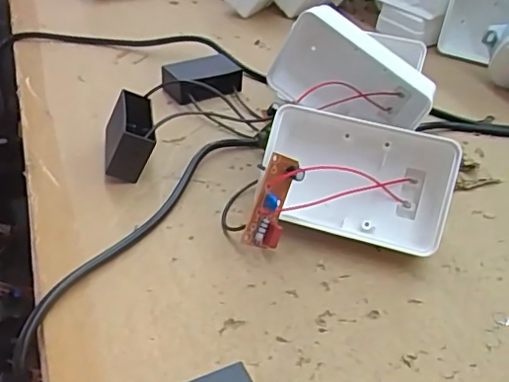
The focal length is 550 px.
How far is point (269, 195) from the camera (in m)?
0.254
